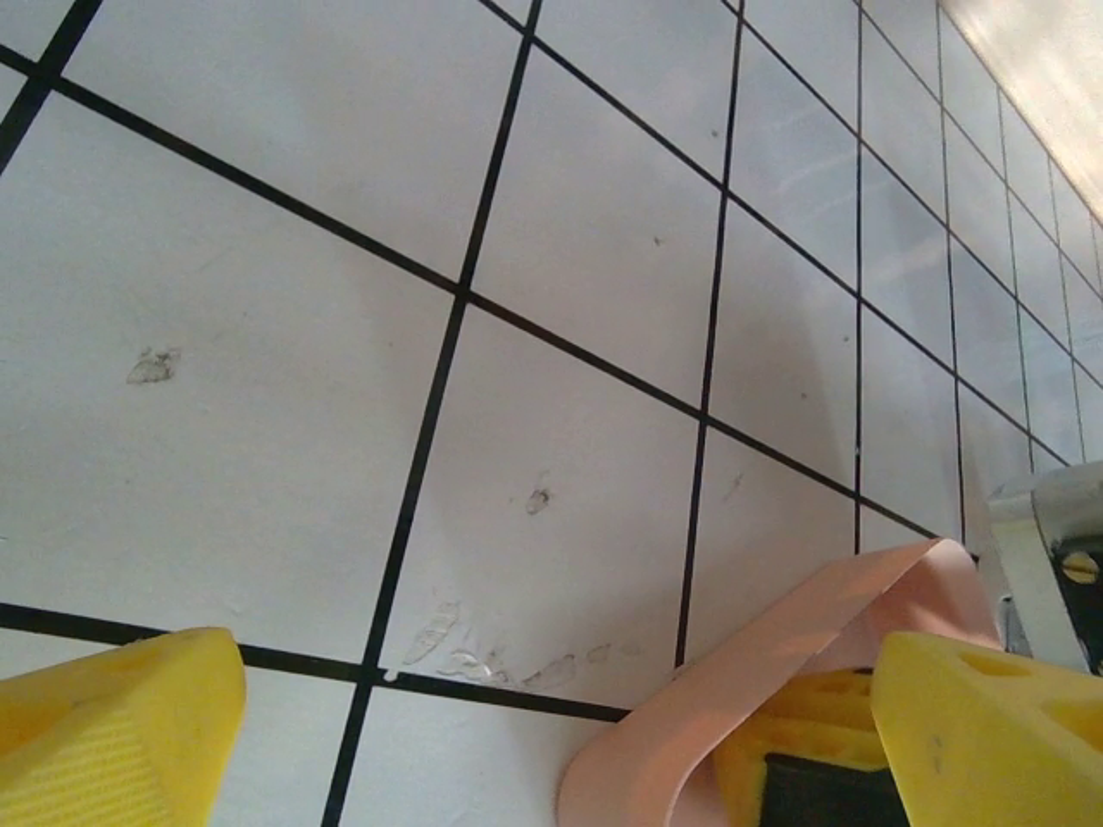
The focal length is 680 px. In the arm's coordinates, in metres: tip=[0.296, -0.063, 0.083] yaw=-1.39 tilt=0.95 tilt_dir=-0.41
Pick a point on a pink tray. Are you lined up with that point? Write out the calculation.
Pink tray: pixel (641, 774)
Spot straight below the gripper: (347, 645)
Error right in the image ≈ 0.062 m
Error up in the image ≈ -0.030 m
Image right, in the arm's axes = (cos(yaw), sin(yaw)) = (cos(-1.39), sin(-1.39)) = (0.180, -0.984)
Image up, in the arm's axes = (-sin(yaw), cos(yaw)) = (0.984, 0.180)
Move = error right * image right + error up * image up = 0.062 * (0.180, -0.984) + (-0.030) * (0.984, 0.180) = (-0.018, -0.066) m
Target = tip + move = (0.296, -0.063) + (-0.018, -0.066) = (0.278, -0.129) m
Length of the move = sqrt((-0.018)^2 + (-0.066)^2) = 0.068 m
Lined up (within 0.02 m)? 0.068 >= 0.02, so no
